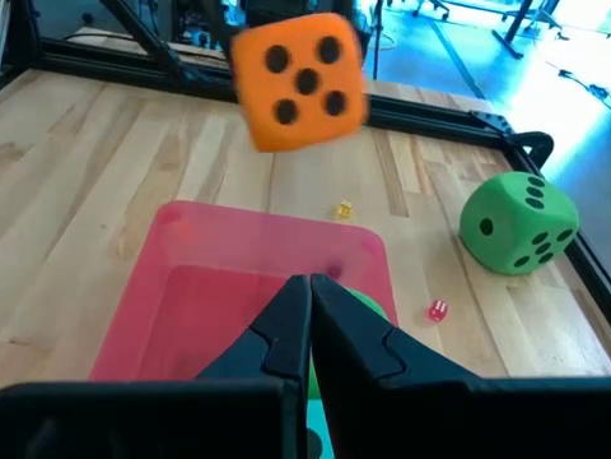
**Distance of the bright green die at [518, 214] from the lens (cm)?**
approx. 39.2 cm

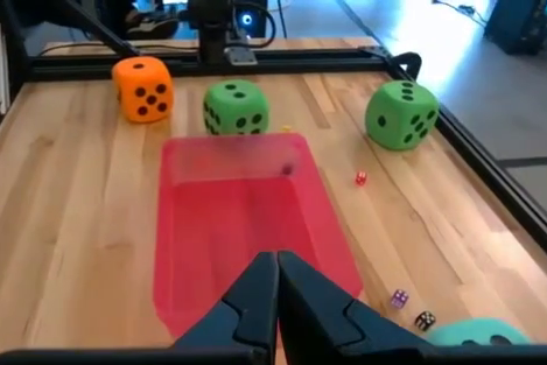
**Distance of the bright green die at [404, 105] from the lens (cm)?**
approx. 54.5 cm

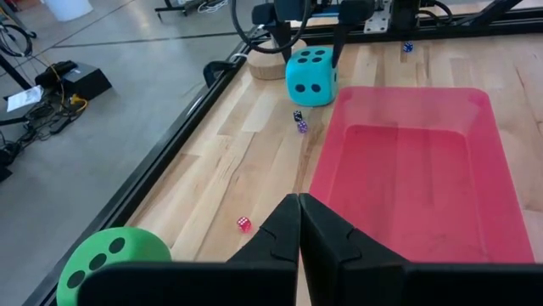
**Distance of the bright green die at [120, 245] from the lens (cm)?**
approx. 27.8 cm

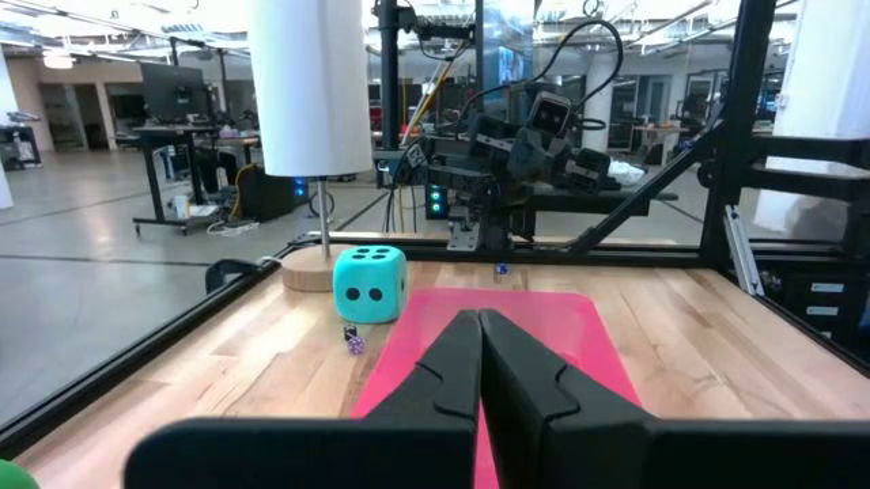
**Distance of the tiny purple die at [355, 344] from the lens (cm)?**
approx. 47.9 cm

